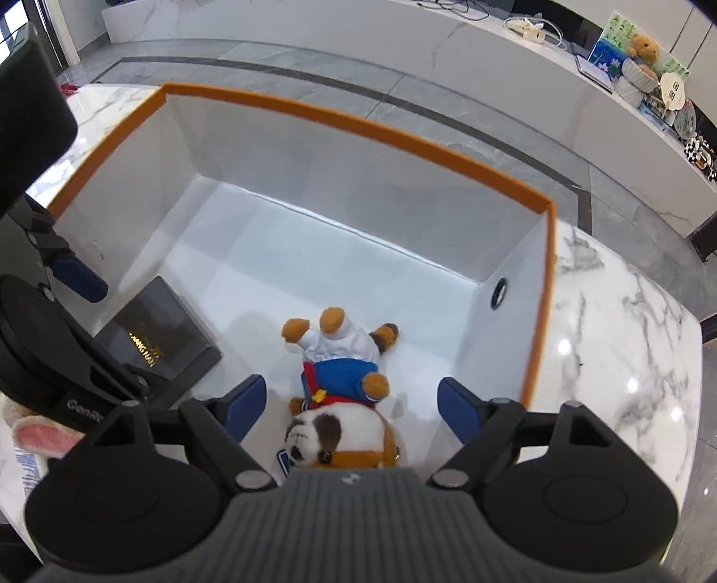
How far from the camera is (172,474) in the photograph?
51 mm

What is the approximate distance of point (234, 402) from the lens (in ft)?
0.34

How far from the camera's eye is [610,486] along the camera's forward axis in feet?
0.14

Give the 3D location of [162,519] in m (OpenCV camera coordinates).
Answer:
(-0.032, 0.036, 0.039)

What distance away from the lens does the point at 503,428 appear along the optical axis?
75 mm

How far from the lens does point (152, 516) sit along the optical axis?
0.127 feet

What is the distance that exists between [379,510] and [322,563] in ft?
0.05

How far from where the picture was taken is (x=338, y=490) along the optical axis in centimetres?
5.2

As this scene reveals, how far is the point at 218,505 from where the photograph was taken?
0.04 meters

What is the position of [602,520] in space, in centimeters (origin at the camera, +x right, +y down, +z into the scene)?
(4.1, 3.7, 3.5)

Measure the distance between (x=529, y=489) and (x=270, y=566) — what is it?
4.5 cm

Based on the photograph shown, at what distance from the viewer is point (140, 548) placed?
31 mm

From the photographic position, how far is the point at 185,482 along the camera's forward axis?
0.05m

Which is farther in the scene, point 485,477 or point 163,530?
point 485,477

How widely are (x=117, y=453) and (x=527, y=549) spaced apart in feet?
0.26

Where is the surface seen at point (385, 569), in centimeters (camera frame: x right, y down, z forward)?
(0.4, 3.7, 3.4)

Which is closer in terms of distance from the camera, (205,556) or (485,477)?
(205,556)

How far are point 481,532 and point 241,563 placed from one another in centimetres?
3.5

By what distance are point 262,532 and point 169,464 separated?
0.03 metres

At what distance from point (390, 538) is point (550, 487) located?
0.03m

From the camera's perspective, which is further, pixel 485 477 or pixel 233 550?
pixel 485 477
